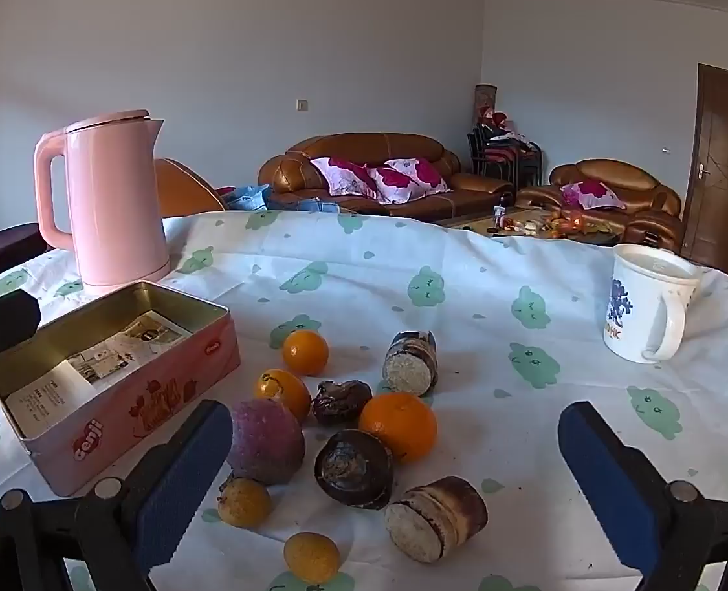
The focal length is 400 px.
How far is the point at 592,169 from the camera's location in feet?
10.522

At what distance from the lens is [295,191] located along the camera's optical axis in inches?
99.97

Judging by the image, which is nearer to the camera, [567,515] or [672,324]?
[567,515]

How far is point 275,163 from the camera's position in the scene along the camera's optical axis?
264.6 centimetres

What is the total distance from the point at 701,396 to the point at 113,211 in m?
0.664

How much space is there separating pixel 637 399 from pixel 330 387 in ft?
0.806

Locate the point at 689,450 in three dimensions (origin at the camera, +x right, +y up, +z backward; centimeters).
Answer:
(23.4, -11.6, -20.1)

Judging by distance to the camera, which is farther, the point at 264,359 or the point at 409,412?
the point at 264,359

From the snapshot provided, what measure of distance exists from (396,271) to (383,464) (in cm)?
30.6

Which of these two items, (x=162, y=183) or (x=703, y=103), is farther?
(x=703, y=103)

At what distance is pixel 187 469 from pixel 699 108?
4462 mm

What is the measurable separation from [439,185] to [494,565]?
10.419ft

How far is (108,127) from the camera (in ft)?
1.230

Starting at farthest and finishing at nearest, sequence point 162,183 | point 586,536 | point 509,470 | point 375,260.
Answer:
point 162,183, point 375,260, point 509,470, point 586,536

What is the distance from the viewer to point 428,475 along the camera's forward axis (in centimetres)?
21.5

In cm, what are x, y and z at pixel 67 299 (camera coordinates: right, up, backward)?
(-39.8, -0.6, -42.3)

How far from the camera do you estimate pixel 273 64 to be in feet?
8.319

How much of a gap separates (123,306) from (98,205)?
0.161 meters

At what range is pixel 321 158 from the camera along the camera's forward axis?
264.5 centimetres

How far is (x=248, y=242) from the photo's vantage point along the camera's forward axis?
52.7cm

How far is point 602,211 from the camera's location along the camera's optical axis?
2824mm

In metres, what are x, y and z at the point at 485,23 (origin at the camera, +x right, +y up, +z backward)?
(1.402, 3.299, -3.823)

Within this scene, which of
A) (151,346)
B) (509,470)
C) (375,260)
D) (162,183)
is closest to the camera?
(509,470)
